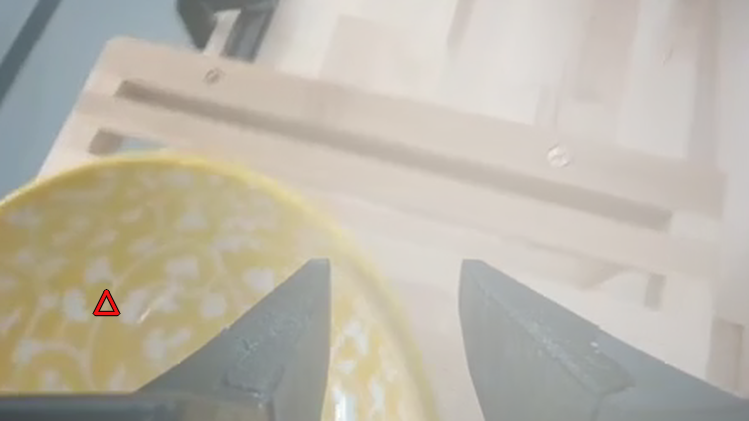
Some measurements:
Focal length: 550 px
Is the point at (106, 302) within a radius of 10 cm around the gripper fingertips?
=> Yep
